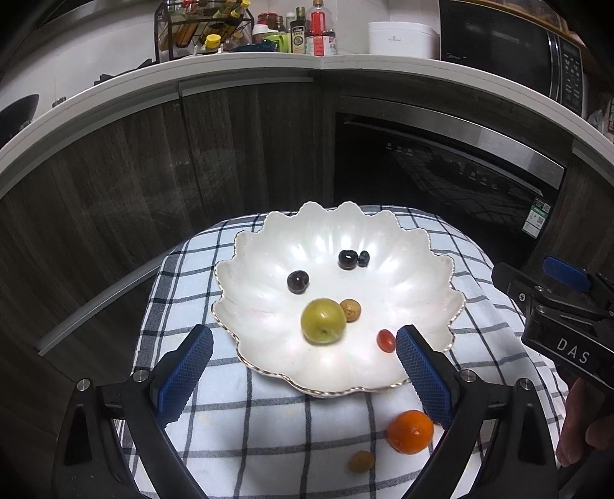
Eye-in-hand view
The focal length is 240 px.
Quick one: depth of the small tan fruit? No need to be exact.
Around 262 mm
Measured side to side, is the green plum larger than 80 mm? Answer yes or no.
No
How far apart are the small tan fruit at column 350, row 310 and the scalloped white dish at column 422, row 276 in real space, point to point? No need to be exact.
Around 116 mm
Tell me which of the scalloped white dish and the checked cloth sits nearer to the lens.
The checked cloth
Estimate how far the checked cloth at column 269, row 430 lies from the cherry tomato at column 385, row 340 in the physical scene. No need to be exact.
Around 155 mm
